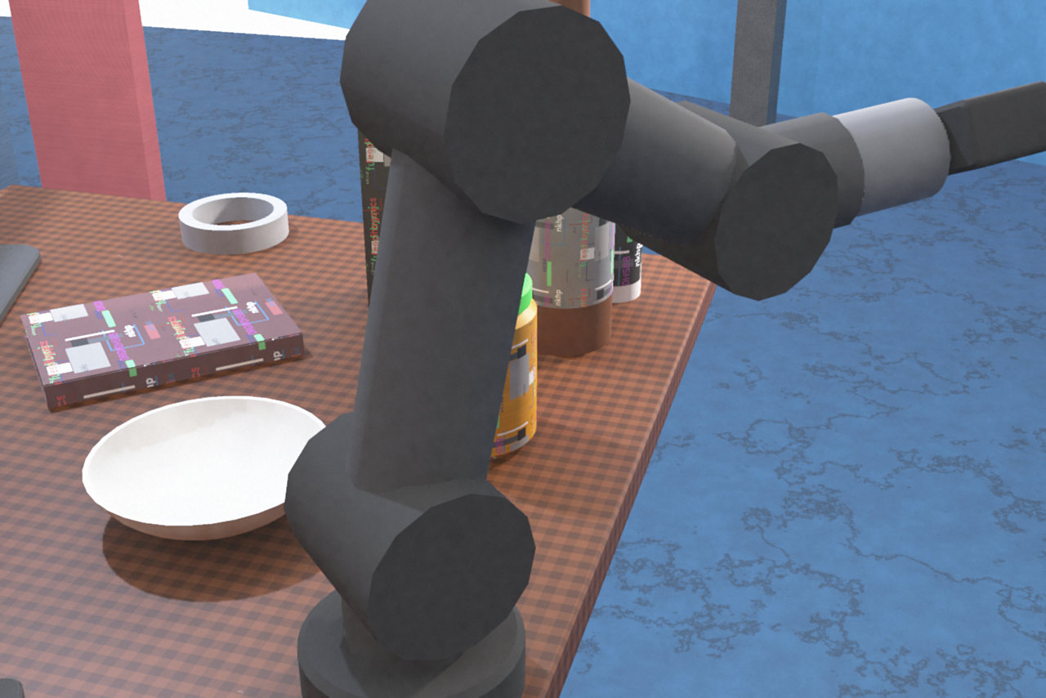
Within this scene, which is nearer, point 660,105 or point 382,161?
point 660,105

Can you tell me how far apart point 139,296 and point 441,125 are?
617 mm

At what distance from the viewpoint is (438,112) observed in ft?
1.54

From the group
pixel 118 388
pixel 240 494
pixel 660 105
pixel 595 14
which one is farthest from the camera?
pixel 595 14

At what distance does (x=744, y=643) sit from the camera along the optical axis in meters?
2.02

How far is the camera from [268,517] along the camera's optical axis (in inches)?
28.45

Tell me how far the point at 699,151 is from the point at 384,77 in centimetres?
17.3

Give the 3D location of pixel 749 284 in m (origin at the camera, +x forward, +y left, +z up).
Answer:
(0.659, -0.119, 0.034)

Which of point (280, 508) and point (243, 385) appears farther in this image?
point (243, 385)

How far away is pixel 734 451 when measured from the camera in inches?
100.40

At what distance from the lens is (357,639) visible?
1.952 ft

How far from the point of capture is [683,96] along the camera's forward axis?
4.92 m

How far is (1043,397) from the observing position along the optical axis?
275.1 centimetres

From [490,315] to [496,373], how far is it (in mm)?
30

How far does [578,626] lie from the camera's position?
2.282 feet

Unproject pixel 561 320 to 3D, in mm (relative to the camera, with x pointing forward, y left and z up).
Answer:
(948, -29, 21)

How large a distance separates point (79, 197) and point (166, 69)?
428.7 cm

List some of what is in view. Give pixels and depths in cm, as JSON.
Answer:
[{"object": "bowl", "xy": [200, 466], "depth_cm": 81.2}]
